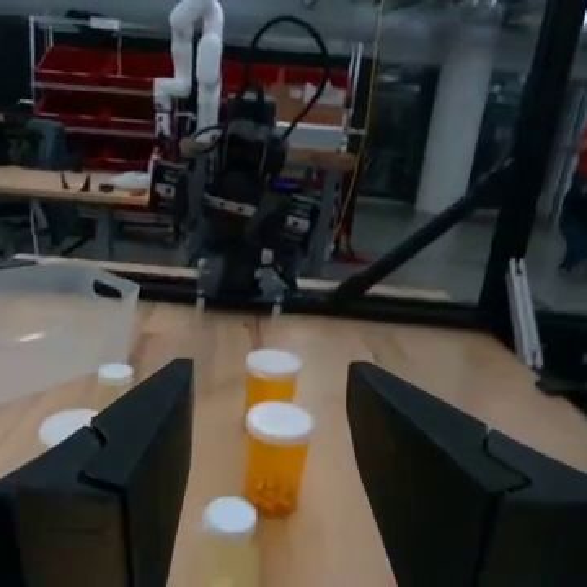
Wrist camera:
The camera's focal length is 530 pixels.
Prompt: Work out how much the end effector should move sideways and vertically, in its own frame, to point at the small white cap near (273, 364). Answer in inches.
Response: 0.9 in to the right, 5.6 in down.

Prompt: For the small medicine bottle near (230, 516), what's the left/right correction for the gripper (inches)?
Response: 0.4 in to the left.

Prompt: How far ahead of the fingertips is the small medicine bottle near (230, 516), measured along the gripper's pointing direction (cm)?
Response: 11.8 cm.

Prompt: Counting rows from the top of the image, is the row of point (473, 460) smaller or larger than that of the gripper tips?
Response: Larger.

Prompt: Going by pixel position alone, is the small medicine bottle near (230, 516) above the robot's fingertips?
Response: No.

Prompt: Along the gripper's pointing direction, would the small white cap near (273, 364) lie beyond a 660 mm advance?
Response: No.

